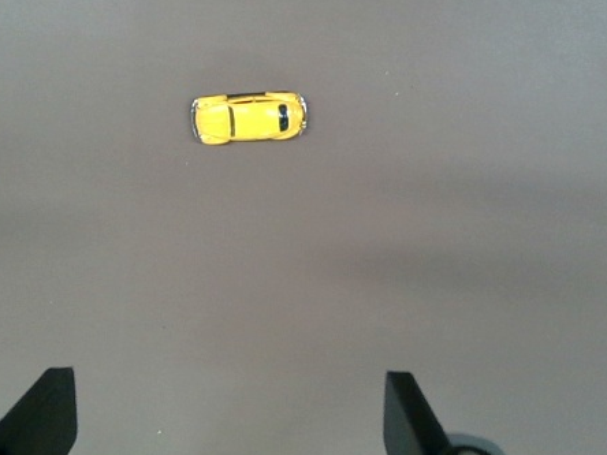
Can you tell how far point (159, 276) is from the camera, in centimeters?
Answer:
57.5 centimeters
Quick check: how far is point (513, 235) from point (317, 172), in centimeters?
Answer:
22.3 centimeters
I'm wondering how far point (442, 314) is from point (159, 276). I need it in centimeters.
Answer:
31.7 centimeters
Could you estimate how far point (280, 313) is from the camera, in centimeters?
Answer:
59.8 centimeters
By what amount is point (562, 304) deeper than point (391, 392), in centimeters?
Answer:
45.2 centimeters
